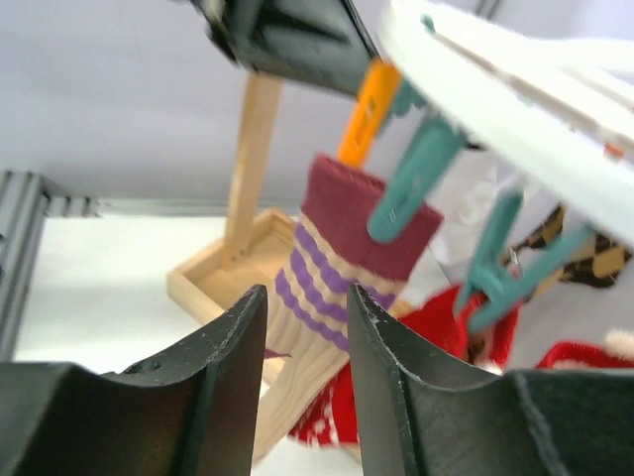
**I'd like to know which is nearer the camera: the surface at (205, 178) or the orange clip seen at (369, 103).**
The orange clip seen at (369, 103).

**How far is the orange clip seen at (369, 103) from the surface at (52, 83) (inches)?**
23.8 in.

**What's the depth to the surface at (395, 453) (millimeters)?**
68 mm.

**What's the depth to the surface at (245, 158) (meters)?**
0.480 m.

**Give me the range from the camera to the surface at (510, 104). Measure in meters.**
0.123 m.

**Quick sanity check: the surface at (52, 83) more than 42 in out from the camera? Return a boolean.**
False

